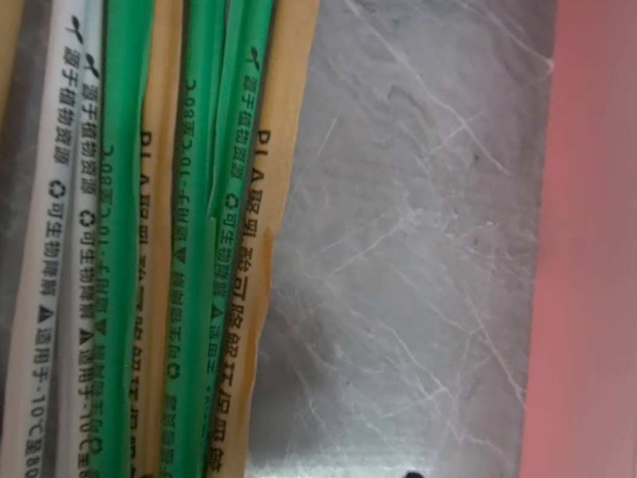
(1) Find the depth of the point at (234, 87). I need it in cm. Format: JSON
Solution: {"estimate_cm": 11.5}
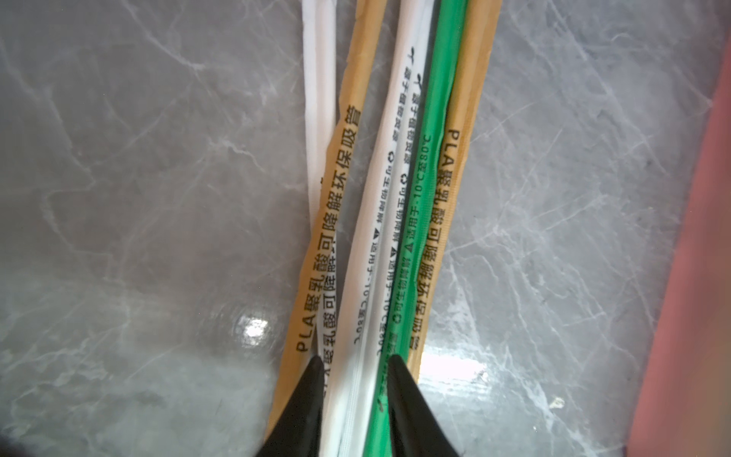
(2) Find the depth of the point at (75, 265). I need it in cm. Format: JSON
Solution: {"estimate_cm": 10.4}
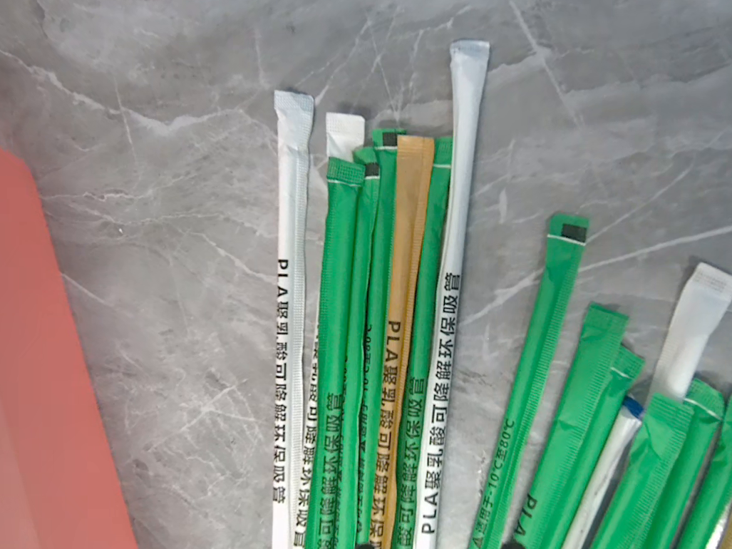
(3) Find the depth of the point at (103, 140). I need it in cm. Format: JSON
Solution: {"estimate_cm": 23.7}
